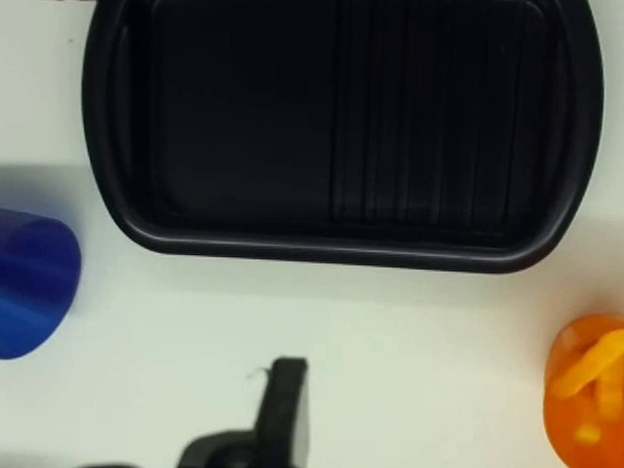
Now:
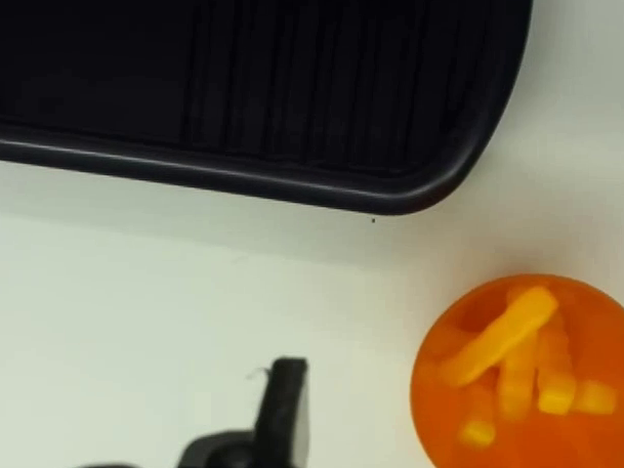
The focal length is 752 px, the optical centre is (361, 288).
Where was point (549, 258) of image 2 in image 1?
out of view
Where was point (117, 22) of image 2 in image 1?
[271, 137]
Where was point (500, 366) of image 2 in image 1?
[597, 380]
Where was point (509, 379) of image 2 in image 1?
[605, 390]
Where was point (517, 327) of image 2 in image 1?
[609, 350]
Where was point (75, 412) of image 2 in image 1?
hidden
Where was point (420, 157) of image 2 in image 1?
[518, 222]
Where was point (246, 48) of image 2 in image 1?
[375, 149]
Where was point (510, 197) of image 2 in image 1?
[590, 246]
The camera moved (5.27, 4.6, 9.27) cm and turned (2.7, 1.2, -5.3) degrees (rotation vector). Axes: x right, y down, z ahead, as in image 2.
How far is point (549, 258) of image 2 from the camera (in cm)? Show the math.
In image 1: out of view, so can't triangulate
Depth ≈ 31.6 cm
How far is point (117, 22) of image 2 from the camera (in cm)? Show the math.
In image 1: (271, 137)
Lens distortion: small
Without the rotation = (271, 137) rotated by (-2.7, -1.2, 5.3) degrees = (268, 165)
Parallax in x = 268 - 117 = 151 px
Pixels from centre = 268 - 361 = -93 px
Depth = (focal length · move right - pixels from centre · move ahead) / parallax = (752 · 5.27 - (-93) · 9.27) / 151 = (3963.04 - (-862.11)) / 151 = 4825.15 / 151 = 32.0 cm
